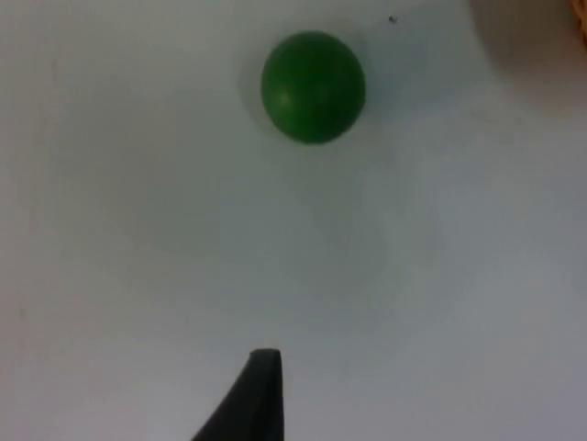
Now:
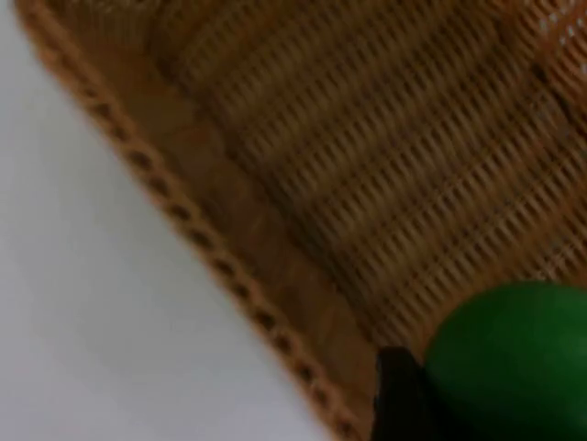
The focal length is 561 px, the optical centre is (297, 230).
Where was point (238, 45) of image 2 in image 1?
out of view
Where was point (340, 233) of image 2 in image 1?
out of view
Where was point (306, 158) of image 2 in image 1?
out of view
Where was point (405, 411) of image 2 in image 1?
on the gripper
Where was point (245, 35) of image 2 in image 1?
out of view
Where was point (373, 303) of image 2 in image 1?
out of view
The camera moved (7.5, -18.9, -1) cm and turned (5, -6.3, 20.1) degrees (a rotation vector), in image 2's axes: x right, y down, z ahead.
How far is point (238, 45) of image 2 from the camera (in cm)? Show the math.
Same point in image 1: out of view, so can't triangulate
Estimated depth ≈ 25.4 cm
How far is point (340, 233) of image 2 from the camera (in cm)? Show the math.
Same point in image 1: out of view, so can't triangulate
Estimated depth ≈ 24.6 cm
